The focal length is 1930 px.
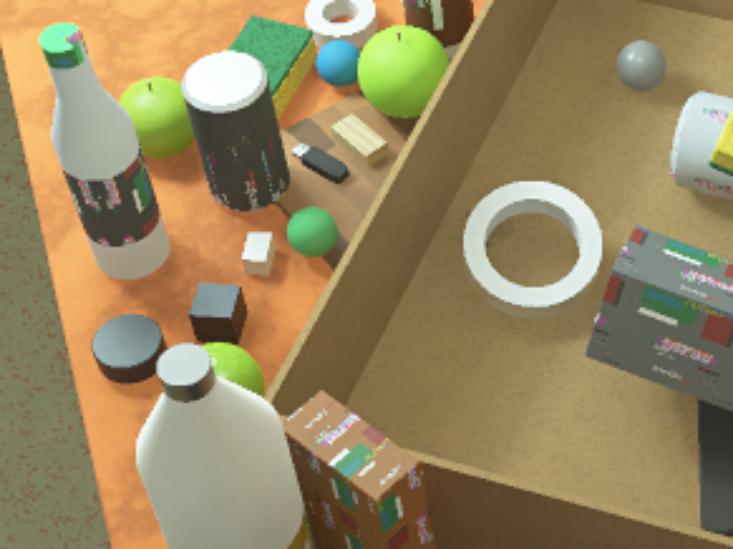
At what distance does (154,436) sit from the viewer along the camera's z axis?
45.28 inches

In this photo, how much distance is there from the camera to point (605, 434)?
142.5 cm

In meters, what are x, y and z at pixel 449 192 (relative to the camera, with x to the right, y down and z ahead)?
(0.067, -0.066, 1.581)

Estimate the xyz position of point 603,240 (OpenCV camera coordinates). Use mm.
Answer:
(189, -28, 1547)

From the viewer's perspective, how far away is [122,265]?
157.0 cm

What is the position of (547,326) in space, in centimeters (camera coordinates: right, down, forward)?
(14.0, 4.0, 149.8)

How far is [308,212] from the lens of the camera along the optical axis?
155.1cm

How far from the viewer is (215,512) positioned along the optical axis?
1155 mm

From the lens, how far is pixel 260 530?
118.3cm

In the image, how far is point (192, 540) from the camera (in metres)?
1.183

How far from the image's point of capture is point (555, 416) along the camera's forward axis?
144.1 centimetres

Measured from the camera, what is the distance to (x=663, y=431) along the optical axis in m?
1.419
